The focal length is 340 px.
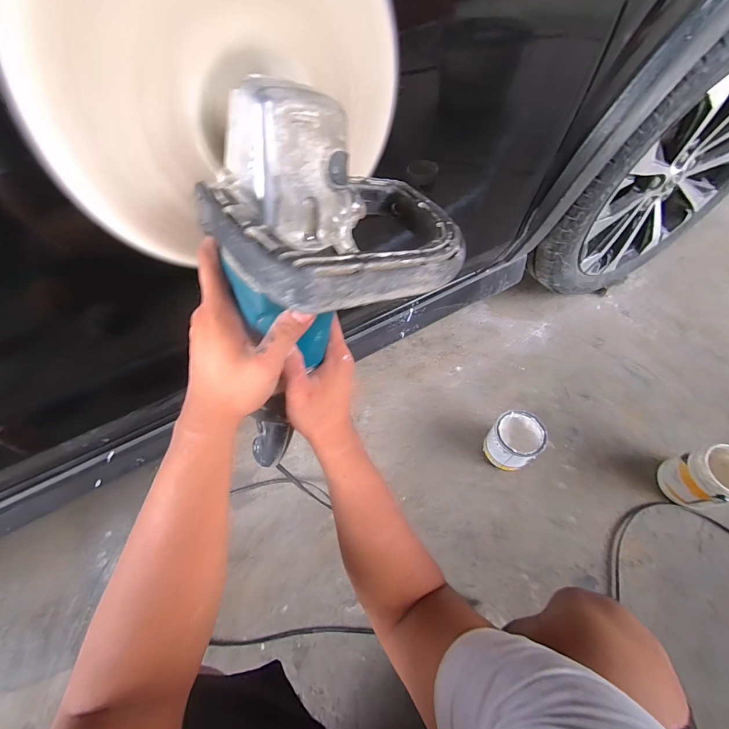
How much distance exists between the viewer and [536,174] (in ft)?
1.687

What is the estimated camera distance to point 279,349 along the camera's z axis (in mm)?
244

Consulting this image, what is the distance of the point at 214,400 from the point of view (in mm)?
256

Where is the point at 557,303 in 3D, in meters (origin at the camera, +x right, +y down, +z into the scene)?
(0.546, -0.173, 0.960)

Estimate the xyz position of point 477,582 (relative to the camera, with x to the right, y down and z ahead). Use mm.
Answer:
(225, 433, 674)

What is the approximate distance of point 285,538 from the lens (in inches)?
29.22

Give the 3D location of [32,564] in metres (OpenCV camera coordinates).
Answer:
(-0.751, 0.452, 0.768)

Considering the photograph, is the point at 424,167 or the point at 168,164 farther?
the point at 424,167

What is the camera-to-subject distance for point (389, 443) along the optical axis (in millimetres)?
823

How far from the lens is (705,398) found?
824mm

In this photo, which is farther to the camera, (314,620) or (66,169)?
(314,620)

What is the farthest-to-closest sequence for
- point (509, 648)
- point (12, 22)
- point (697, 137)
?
point (697, 137), point (509, 648), point (12, 22)

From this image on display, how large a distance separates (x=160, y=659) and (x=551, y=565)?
69.7 centimetres

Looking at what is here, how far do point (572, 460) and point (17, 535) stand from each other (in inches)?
51.49

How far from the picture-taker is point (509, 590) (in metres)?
0.658

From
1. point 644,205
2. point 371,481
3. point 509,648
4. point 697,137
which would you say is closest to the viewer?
point 509,648

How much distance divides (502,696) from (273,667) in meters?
0.335

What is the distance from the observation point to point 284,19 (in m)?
0.218

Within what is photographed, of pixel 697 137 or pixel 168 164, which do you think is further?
pixel 697 137

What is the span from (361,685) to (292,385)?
0.645 m

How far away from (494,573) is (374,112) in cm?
78.0

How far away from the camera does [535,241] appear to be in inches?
25.31

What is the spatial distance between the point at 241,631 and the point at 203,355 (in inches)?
26.30
